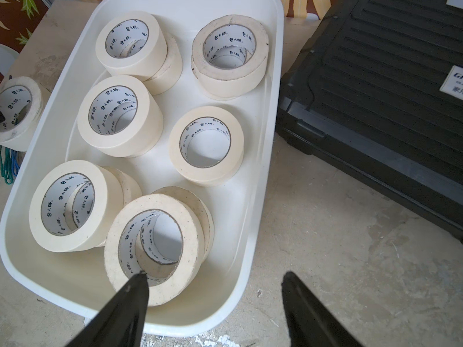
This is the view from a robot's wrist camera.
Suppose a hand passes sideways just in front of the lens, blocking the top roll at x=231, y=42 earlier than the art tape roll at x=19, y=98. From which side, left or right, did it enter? right
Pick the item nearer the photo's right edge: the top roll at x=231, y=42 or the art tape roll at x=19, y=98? the top roll
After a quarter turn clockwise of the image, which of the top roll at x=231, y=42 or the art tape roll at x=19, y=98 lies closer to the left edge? the art tape roll
